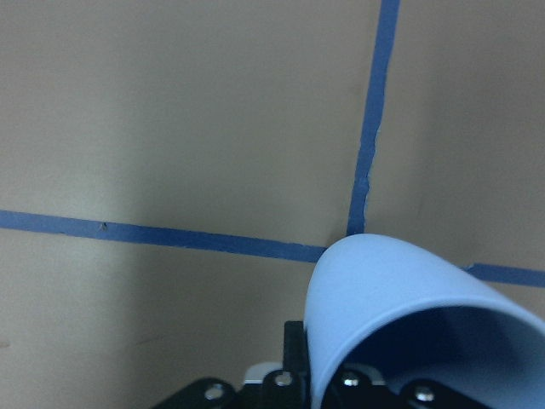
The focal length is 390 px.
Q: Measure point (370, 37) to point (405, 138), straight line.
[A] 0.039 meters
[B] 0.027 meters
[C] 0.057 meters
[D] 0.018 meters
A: C
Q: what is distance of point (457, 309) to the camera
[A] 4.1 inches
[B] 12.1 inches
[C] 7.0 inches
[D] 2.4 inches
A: C
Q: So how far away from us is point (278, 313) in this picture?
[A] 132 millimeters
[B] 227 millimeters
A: B
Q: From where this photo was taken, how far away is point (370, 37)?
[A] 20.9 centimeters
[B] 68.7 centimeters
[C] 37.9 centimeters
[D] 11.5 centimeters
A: A
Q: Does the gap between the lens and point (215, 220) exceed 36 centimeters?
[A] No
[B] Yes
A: A
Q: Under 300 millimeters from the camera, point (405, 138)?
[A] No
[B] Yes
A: B
